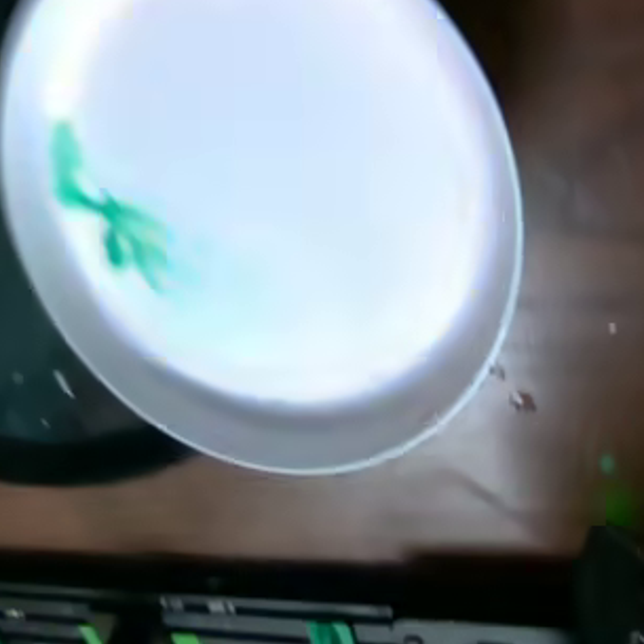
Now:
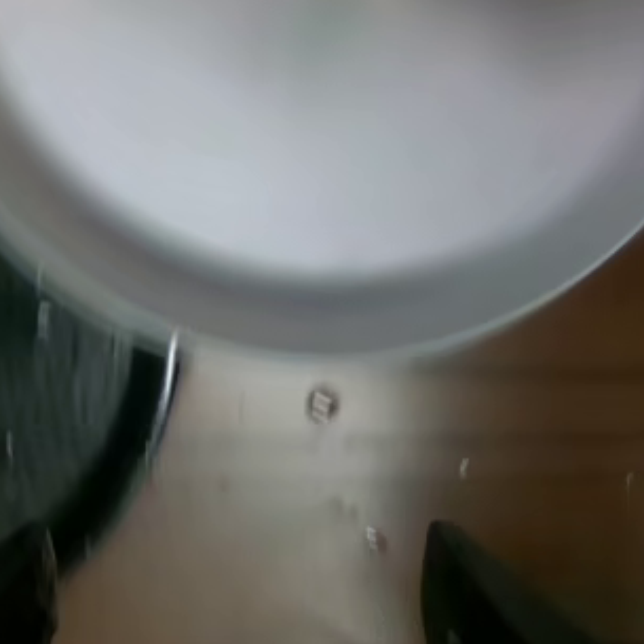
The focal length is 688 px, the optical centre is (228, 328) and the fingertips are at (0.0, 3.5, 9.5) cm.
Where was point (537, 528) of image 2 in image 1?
out of view
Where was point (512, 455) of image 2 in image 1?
out of view
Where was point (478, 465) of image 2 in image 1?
[627, 324]
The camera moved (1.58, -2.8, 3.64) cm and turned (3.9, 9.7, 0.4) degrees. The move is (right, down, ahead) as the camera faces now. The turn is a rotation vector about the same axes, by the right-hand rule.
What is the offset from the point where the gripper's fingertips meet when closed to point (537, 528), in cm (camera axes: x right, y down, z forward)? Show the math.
Same point in image 1: out of view, so can't triangulate
Depth ≈ 22.5 cm
Right of the camera = (x - centre x) × depth / focal length = (537 - 228) × 22.5 / 688 = 10.1 cm
Down from the camera = (y - centre y) × depth / focal length = (528 - 328) × 22.5 / 688 = 6.5 cm
Offset = (right, down, depth) - fingertips = (10.1, 6.5, 22.5) - (0.0, 3.5, 9.5) = (10.1, 3.0, 13.0) cm
Between the fingers? no
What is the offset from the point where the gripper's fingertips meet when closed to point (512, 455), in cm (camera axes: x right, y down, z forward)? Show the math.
Same point in image 1: out of view, so can't triangulate
Depth ≈ 21.4 cm
Right of the camera = (x - centre x) × depth / focal length = (512 - 228) × 21.4 / 688 = 8.8 cm
Down from the camera = (y - centre y) × depth / focal length = (455 - 328) × 21.4 / 688 = 4.0 cm
Offset = (right, down, depth) - fingertips = (8.8, 4.0, 21.4) - (0.0, 3.5, 9.5) = (8.8, 0.5, 11.9) cm
Between the fingers? no
